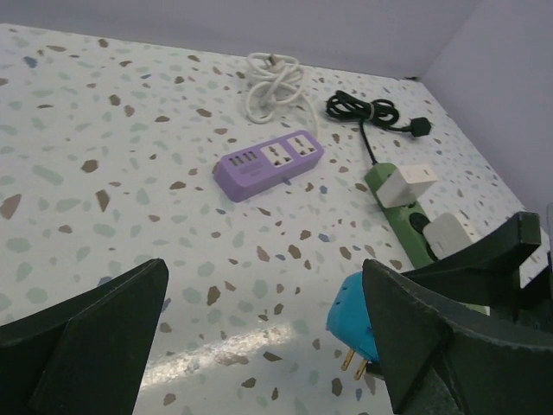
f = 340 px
Question: Let me know if the blue plug at (348, 322) or the white plug at (408, 181) is nearer to the fingertips.
Answer: blue plug

